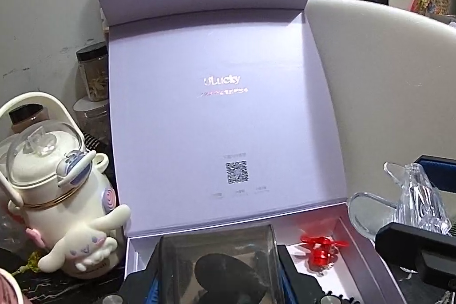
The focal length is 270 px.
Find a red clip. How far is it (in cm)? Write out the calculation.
Position in the image: (322, 248)
Opposite edges: (317, 267), (325, 236)
Size in pixels = sqrt((325 - 317)**2 + (267 - 236)**2) = 32 px
Actual size ~ 3.2 cm
Distance from the camera = focal length * actual size / size in pixels = 270 * 3.2 / 32 = 27.0 cm
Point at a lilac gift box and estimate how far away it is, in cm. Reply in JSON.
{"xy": [225, 132], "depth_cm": 25.0}
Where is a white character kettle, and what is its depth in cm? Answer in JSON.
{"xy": [55, 184], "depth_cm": 18.7}
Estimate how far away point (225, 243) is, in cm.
9.7
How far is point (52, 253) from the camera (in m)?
0.196
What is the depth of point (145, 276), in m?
0.091
